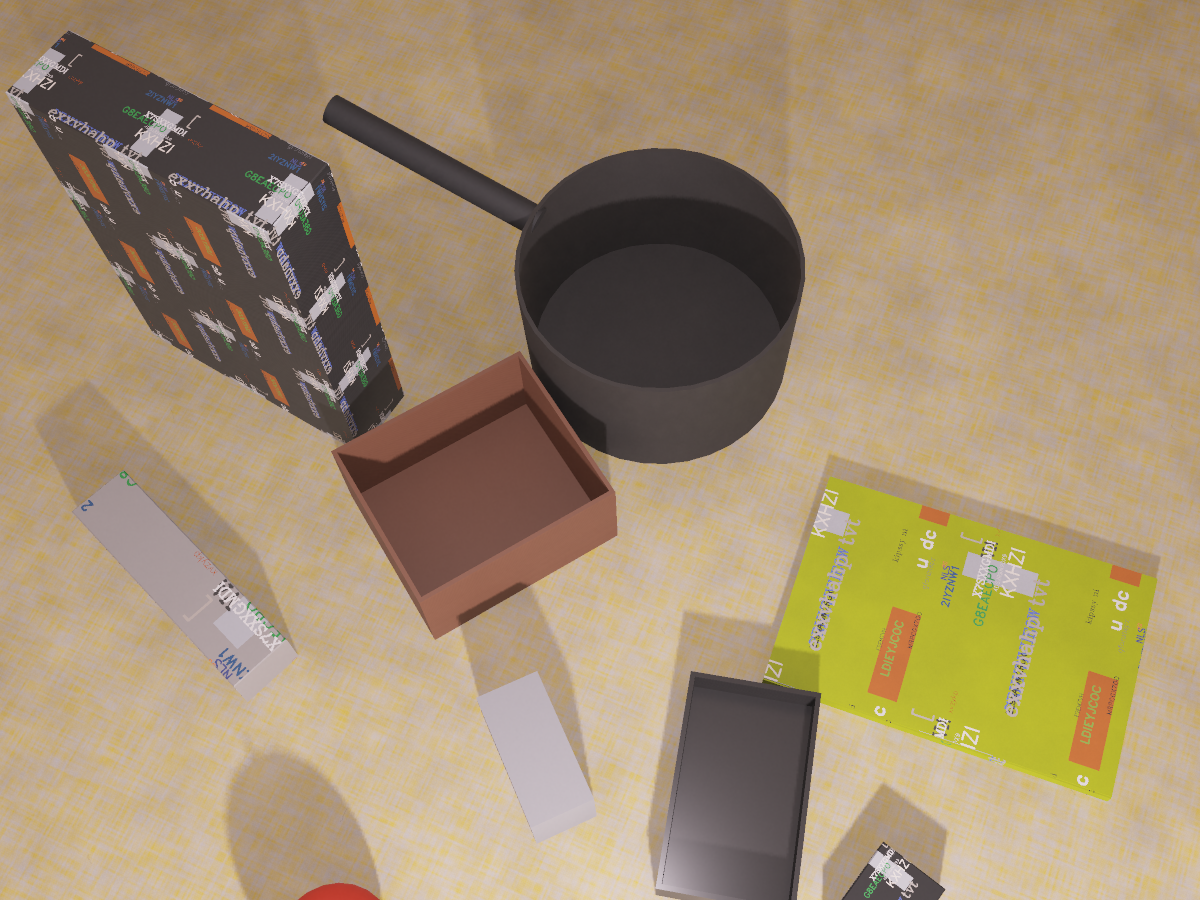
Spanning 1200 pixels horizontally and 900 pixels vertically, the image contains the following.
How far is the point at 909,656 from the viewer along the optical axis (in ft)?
3.087

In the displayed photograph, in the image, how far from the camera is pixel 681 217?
106.8cm

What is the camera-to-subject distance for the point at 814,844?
0.897 metres

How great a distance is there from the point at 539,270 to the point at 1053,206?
1.368 feet

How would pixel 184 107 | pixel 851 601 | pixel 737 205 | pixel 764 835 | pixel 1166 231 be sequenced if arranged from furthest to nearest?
pixel 1166 231
pixel 737 205
pixel 851 601
pixel 764 835
pixel 184 107

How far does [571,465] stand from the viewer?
1.004 metres

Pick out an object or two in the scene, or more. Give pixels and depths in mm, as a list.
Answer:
- bin [478, 493]: 1011 mm
- book [966, 636]: 946 mm

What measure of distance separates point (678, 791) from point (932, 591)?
223 millimetres

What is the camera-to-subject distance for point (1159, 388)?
103.6 cm

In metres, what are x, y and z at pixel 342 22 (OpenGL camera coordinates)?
(-0.225, 0.373, -1.219)

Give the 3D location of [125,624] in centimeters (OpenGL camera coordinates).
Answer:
(-33.2, -12.2, -97.8)

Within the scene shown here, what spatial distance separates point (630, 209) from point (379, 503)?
29.1 centimetres

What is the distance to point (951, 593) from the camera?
3.149 feet

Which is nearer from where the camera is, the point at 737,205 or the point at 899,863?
the point at 899,863

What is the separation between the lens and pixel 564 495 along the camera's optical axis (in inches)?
39.71

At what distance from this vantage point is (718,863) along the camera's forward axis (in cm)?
89.1

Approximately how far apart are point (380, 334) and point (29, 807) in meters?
0.391

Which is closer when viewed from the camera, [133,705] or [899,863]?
[899,863]
